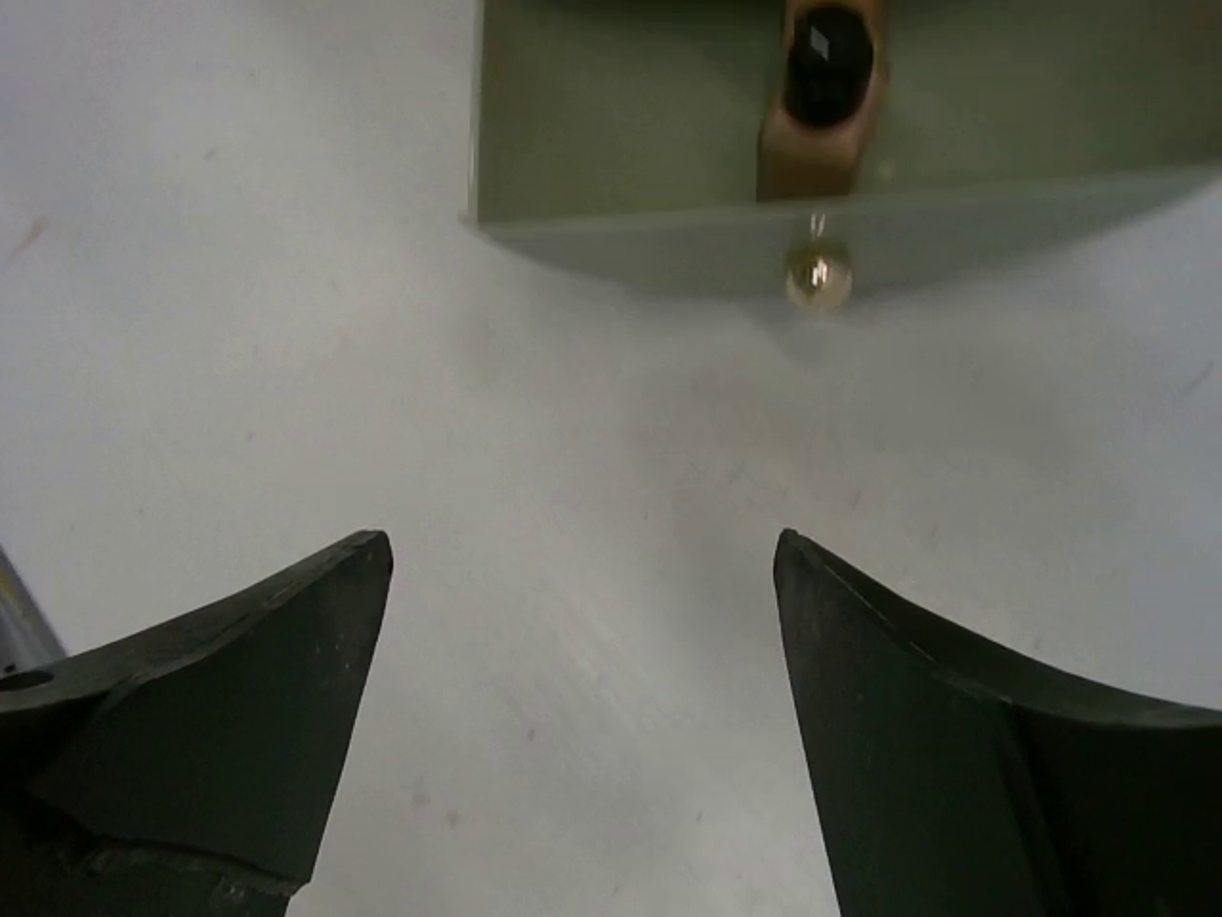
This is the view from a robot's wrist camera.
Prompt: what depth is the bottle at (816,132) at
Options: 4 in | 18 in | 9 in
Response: 9 in

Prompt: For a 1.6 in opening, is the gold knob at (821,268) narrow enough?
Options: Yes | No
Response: Yes

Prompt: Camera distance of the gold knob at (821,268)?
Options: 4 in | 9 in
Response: 9 in

